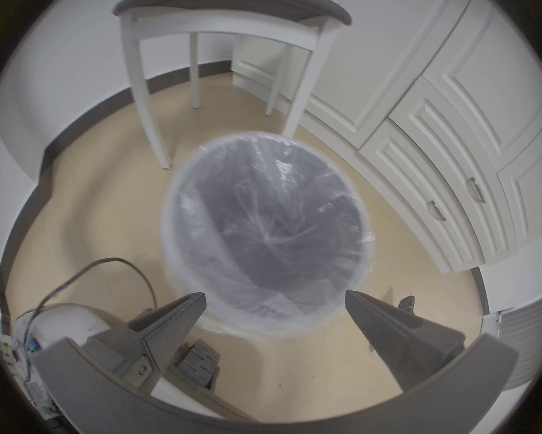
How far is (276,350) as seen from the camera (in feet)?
0.910

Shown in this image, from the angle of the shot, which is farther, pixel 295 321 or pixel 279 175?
pixel 279 175

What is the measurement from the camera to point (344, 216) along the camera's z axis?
19.0cm

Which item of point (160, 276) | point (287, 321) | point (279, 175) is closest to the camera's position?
point (287, 321)

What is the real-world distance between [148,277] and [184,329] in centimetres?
33.3

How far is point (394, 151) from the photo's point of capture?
16.92 inches

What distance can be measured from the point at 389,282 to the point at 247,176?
560mm

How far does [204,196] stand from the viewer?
0.574 feet

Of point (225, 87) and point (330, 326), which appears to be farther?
point (225, 87)

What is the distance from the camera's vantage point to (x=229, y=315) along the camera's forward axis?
0.346 ft

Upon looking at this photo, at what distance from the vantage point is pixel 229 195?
8.51 inches

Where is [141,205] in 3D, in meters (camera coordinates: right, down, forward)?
(-0.356, -0.034, 0.340)

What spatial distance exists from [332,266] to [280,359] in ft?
0.944

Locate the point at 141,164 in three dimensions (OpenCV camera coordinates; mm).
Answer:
(-422, -171, 386)

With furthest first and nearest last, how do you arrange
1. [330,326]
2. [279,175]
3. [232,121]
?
[232,121]
[330,326]
[279,175]

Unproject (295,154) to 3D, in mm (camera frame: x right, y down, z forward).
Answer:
(33, -87, 200)

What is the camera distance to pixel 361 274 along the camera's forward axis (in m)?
0.145

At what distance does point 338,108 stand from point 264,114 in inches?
12.83

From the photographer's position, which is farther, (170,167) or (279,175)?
(170,167)

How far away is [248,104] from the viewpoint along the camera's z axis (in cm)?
64.0

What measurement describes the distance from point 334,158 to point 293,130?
36.2 cm

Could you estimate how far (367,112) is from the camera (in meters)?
0.414

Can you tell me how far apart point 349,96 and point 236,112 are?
0.465 m
